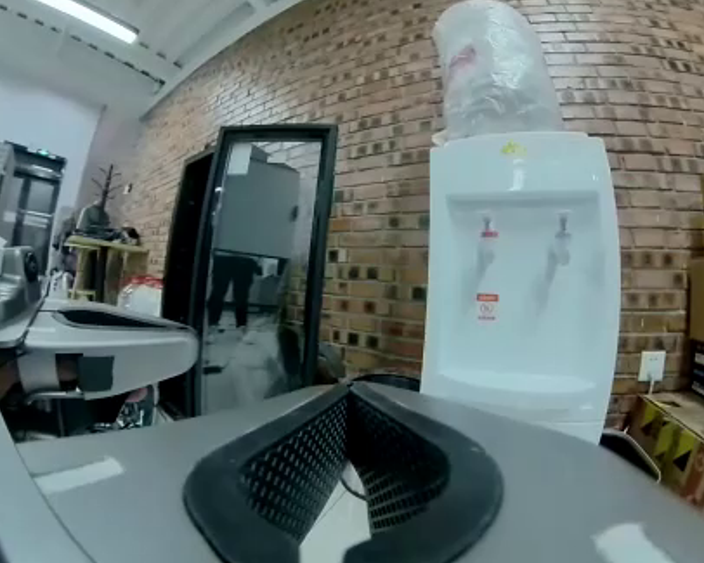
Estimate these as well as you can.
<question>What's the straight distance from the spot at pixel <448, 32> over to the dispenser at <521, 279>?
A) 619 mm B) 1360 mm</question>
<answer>A</answer>
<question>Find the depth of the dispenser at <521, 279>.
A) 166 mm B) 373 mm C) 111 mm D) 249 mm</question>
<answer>B</answer>
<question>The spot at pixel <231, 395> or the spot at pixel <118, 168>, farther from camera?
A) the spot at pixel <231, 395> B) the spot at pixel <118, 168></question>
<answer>B</answer>
